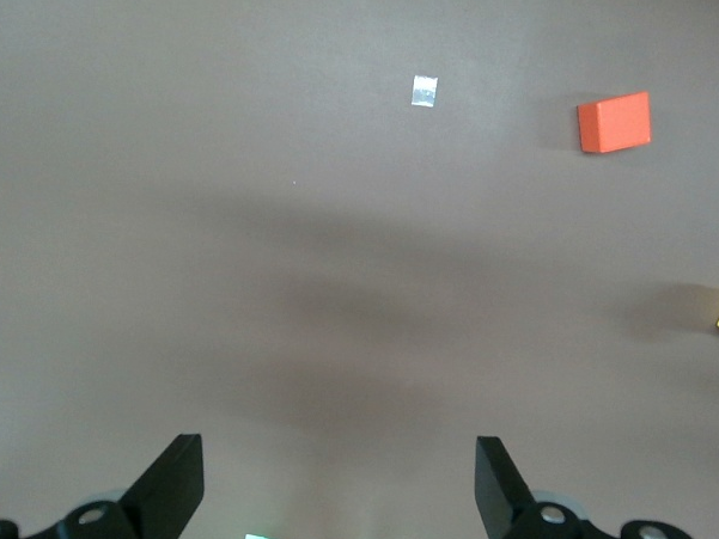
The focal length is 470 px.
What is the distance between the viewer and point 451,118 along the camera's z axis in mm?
500

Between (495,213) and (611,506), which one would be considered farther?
(611,506)

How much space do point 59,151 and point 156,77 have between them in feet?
0.479

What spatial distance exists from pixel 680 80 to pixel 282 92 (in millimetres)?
419

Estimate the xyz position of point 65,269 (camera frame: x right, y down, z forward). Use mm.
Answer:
(-363, 0, 575)

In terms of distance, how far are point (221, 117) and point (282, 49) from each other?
99 millimetres

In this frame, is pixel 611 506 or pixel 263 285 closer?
pixel 263 285

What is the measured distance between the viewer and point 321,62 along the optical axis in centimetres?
49.2

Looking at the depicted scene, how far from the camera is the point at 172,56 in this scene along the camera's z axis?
49.8 cm

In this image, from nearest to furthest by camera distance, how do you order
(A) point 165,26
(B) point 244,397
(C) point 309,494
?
(A) point 165,26 → (B) point 244,397 → (C) point 309,494

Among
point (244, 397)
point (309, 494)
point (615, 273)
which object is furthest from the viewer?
point (309, 494)

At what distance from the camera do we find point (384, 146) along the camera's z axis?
1.681ft

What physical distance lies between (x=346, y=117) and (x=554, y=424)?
46.7 centimetres

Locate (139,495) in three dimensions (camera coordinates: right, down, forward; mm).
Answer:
(-55, 56, 116)

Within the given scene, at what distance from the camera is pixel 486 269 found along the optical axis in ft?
1.789

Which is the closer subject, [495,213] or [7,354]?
[495,213]

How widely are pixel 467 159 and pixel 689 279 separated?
0.991 ft

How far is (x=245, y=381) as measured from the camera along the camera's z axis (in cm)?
60.6

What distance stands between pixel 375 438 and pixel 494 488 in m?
0.523

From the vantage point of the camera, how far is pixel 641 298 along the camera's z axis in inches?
21.41

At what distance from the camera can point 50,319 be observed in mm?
596

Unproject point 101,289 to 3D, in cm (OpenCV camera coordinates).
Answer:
(-32.1, 2.5, 58.0)

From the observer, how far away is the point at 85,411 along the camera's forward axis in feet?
2.079
